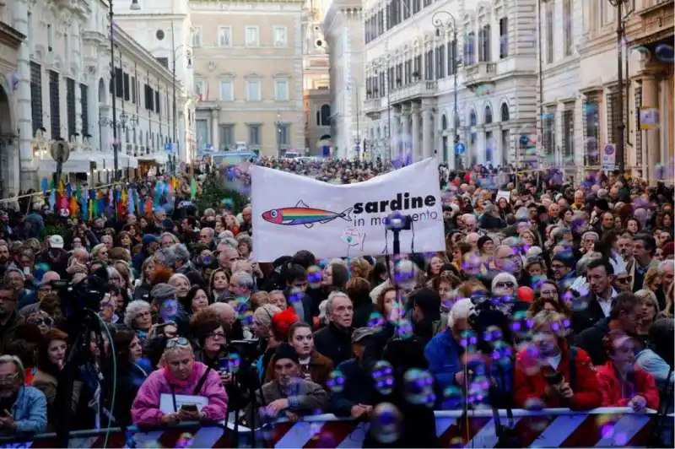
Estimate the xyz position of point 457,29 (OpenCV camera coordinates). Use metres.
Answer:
(5.96, -9.68, 61.94)

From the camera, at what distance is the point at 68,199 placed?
2533 cm

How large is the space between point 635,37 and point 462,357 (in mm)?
26569

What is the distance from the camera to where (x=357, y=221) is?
12430 millimetres

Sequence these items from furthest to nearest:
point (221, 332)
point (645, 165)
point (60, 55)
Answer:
point (60, 55), point (645, 165), point (221, 332)

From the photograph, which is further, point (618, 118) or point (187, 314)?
point (618, 118)

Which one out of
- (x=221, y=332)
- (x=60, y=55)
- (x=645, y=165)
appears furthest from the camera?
(x=60, y=55)

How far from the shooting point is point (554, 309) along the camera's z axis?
28.7 feet

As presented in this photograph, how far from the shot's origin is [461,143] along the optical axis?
2325 inches

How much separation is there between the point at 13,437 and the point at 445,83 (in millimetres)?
60321

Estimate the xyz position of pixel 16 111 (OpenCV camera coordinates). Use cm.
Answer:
(-960, -337, 3738)

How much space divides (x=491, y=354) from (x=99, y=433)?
238cm

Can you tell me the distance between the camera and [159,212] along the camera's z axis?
22688 mm

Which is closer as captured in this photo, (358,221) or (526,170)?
(358,221)

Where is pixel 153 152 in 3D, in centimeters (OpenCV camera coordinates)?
(-1123, -442, 7650)

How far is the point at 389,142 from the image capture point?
79.2 metres

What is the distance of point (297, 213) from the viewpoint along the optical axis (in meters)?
12.6

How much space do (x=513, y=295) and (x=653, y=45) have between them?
23.8 meters

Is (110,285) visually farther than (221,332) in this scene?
Yes

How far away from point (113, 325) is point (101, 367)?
1.73 m

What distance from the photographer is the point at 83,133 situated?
49375 mm

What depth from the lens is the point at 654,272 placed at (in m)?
11.1

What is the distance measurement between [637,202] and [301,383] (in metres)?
13.2
